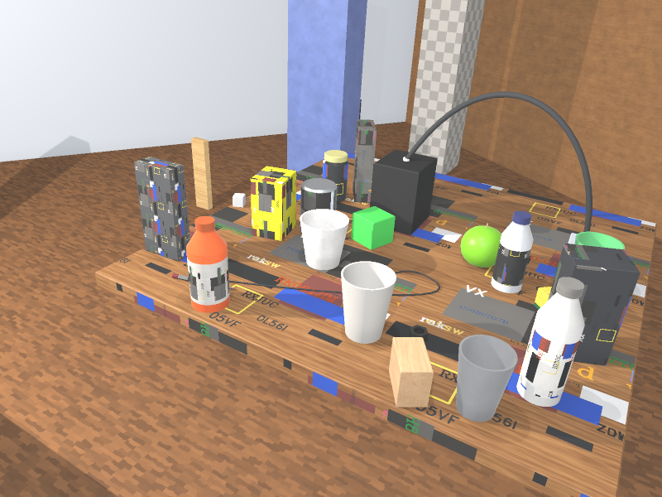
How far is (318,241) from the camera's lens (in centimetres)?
96.5

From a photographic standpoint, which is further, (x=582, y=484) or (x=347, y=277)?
(x=347, y=277)

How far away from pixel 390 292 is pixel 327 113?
159.8 cm

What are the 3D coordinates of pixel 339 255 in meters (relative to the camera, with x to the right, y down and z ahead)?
(0.016, 0.013, 1.006)

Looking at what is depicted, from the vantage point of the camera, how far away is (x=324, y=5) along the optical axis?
2.062 m

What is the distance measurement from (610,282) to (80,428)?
5.071ft

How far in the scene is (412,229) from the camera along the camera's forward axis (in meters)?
1.143

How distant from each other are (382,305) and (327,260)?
0.233 metres

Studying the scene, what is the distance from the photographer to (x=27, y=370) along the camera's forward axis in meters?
1.849

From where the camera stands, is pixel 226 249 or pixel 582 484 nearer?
pixel 582 484

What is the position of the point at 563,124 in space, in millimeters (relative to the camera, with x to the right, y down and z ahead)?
(414, -220, 951)

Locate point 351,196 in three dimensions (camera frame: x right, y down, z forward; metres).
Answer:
(0.050, -0.127, 1.320)

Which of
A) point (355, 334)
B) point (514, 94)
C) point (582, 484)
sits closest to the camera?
point (582, 484)

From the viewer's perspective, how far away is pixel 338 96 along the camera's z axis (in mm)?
2184

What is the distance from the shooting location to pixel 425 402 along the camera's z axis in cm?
70.1

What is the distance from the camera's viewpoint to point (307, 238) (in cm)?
97.6

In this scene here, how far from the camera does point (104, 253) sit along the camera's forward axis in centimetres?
258.1

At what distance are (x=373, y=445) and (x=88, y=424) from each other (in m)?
0.881

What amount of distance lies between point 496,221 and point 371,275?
519 millimetres

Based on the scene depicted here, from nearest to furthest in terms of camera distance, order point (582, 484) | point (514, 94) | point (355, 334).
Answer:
point (582, 484) → point (355, 334) → point (514, 94)

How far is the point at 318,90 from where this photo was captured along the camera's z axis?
2224mm

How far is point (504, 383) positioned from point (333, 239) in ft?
1.364
